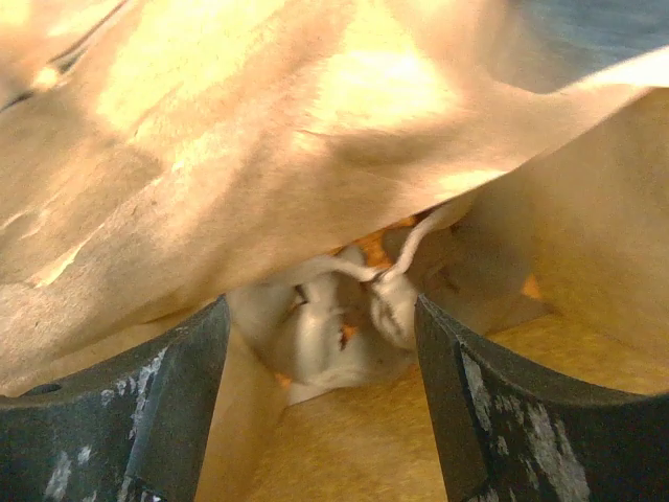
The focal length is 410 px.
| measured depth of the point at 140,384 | 8 cm. |
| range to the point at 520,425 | 6 cm. |
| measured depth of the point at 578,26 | 6 cm. |
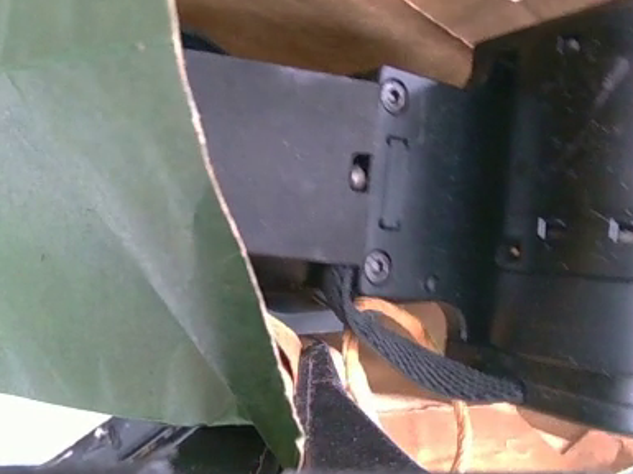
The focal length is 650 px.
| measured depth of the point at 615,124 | 12 cm. |
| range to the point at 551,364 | 13 cm. |
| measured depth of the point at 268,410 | 9 cm. |
